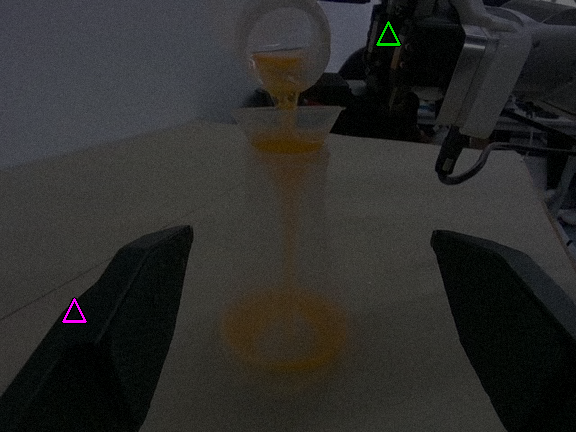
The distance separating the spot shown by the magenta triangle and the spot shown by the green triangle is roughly 19.9 cm.
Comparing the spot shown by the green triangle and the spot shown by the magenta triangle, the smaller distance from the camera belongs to the spot shown by the magenta triangle.
